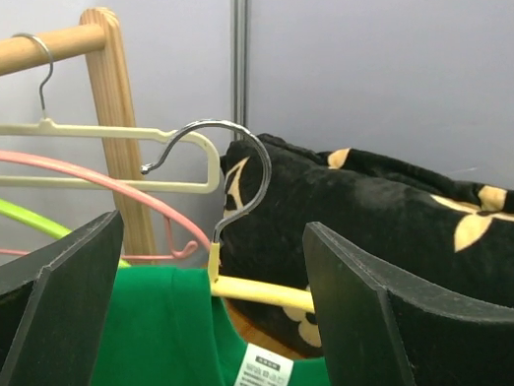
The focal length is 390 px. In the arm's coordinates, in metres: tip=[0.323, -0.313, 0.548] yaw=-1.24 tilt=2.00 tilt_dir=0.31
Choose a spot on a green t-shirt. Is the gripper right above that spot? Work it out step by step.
Green t-shirt: at (171, 352)
Where the gripper would land: (218, 372)
Offset right in the picture ≈ -0.023 m
Offset up in the picture ≈ 0.008 m
Picture right, in the arm's axes = (cos(yaw), sin(yaw)) = (cos(-1.24), sin(-1.24)) = (0.325, -0.946)
Picture up, in the arm's axes = (-sin(yaw), cos(yaw)) = (0.946, 0.325)
Move = offset right · picture right + offset up · picture up = -0.023 · (0.325, -0.946) + 0.008 · (0.946, 0.325) = (0.000, 0.024) m
New position = tip + move = (0.323, -0.313) + (0.000, 0.024) = (0.323, -0.289) m
Length of the move = √(0.000² + 0.024²) = 0.024 m
Lined up (within 0.02 m)? 0.024 ≥ 0.02, so no
